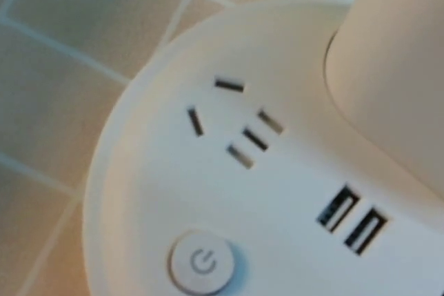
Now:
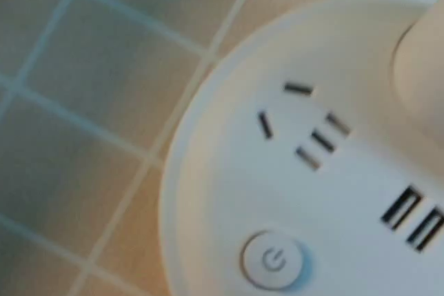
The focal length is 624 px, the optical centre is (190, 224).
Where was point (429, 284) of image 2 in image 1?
[373, 287]
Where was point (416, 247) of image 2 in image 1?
[355, 250]
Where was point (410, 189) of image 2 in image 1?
[346, 189]
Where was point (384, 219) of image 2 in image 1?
[320, 221]
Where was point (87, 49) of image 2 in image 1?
[11, 80]
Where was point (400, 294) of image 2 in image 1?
out of view
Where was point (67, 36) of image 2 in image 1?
out of view
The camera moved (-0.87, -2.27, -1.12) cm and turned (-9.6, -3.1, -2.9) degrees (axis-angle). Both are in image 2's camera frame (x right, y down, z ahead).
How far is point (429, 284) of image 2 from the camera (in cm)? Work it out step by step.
In image 1: (373, 287)
Lens distortion: small
Without the rotation = (373, 287) rotated by (9.6, 3.1, 2.9) degrees = (409, 193)
Parallax in y = 193 − 284 = -91 px
Pixels from centre = 193 − 224 = -31 px
Depth = (focal length × move down − pixels from centre × move ahead) / parallax = (624 × (-2.27) − (-31) × (-1.12)) / (-91) = (-1416.48 − 34.72) / (-91) = -1451.2 / (-91) = 15.9 cm
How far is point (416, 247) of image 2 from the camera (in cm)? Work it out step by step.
In image 1: (355, 250)
Lens distortion: small
Without the rotation = (355, 250) rotated by (9.6, 3.1, 2.9) degrees = (394, 154)
Parallax in y = 154 − 247 = -93 px
Pixels from centre = 154 − 224 = -70 px
Depth = (focal length × move down − pixels from centre × move ahead) / parallax = (624 × (-2.27) − (-70) × (-1.12)) / (-93) = (-1416.48 − 78.4) / (-93) = -1494.88 / (-93) = 16.1 cm
